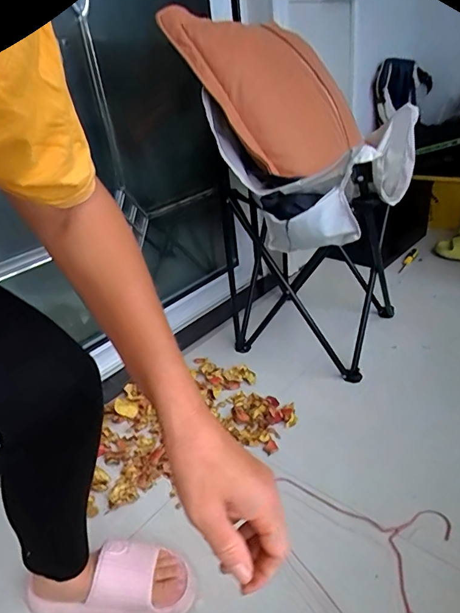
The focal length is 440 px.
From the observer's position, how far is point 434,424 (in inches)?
42.11

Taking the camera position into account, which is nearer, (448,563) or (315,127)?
(448,563)

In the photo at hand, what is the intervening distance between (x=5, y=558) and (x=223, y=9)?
132.7 cm

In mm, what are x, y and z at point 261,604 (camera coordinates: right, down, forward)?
(50, 475, 690)

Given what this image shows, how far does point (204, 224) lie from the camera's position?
1.709 metres

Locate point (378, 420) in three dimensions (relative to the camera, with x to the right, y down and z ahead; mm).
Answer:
(389, 300, 1153)

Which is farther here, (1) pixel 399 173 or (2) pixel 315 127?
(1) pixel 399 173

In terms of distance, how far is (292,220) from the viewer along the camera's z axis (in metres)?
0.814

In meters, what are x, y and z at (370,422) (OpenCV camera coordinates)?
(0.370, 0.306, 1.160)

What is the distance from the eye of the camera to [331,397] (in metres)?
1.241

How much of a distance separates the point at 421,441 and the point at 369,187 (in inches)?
24.38

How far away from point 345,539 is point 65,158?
0.735 m

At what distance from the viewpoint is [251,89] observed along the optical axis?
2.949 ft

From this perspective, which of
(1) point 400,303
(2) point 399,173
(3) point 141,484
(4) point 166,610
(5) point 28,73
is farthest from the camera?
(1) point 400,303

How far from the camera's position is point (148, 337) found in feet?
1.116

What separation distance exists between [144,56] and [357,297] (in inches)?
36.88

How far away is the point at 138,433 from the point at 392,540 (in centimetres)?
56.9

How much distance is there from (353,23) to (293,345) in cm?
105.6

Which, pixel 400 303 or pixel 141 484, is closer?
pixel 141 484

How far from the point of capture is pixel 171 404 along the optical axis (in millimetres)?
316

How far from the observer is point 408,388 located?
115.5 cm

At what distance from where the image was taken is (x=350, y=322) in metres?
1.418

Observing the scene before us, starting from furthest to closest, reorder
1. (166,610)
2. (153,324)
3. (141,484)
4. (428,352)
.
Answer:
(428,352) → (141,484) → (166,610) → (153,324)
